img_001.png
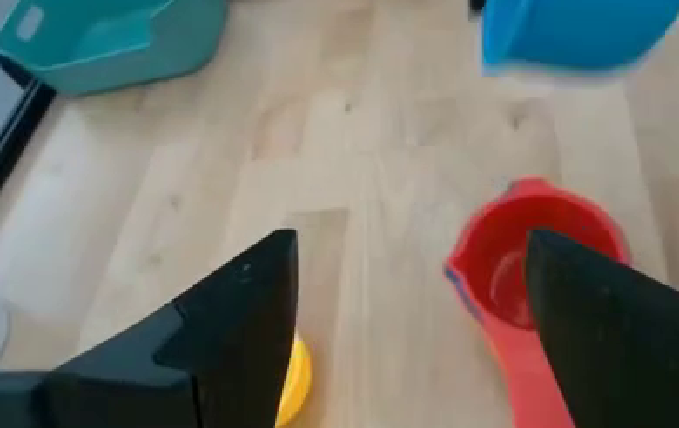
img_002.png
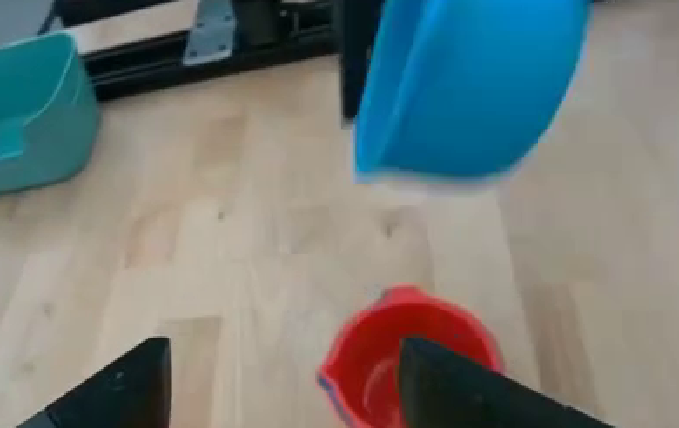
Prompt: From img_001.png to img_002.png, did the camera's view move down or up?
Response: Up.

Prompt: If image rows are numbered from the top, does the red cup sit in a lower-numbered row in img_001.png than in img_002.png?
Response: Yes.

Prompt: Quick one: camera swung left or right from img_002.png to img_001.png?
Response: Left.

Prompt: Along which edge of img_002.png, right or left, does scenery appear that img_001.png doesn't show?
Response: Right.

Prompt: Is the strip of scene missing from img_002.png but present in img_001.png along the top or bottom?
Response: Bottom.

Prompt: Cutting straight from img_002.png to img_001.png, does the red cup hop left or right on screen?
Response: Right.

